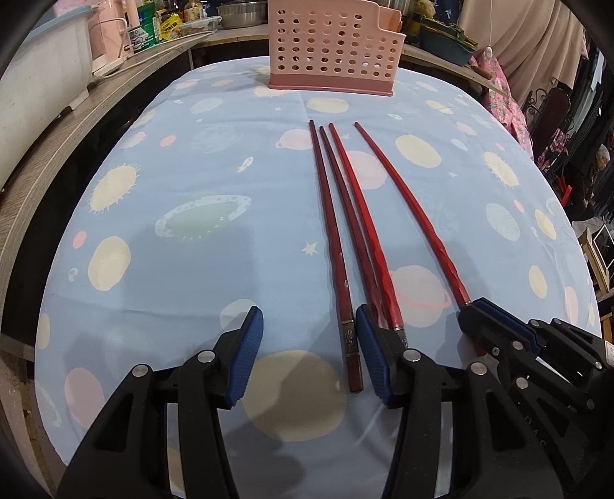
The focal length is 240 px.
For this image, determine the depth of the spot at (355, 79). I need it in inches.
The depth is 10.4 in.
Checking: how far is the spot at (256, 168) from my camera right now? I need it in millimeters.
Its depth is about 183 mm.
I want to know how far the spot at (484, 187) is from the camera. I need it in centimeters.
Its depth is about 19.6 cm.
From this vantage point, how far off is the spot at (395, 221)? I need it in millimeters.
163 mm.
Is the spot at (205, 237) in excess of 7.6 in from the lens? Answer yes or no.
no
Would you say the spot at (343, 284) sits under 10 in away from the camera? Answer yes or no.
yes
